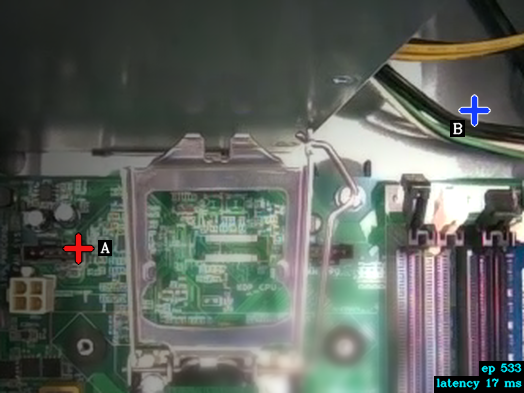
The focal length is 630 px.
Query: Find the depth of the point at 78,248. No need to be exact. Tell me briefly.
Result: 175 millimetres from the camera.
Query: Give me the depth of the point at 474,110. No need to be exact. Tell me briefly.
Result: About 207 millimetres from the camera.
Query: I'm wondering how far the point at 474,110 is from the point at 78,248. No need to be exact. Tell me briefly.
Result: Looks like 130 millimetres.
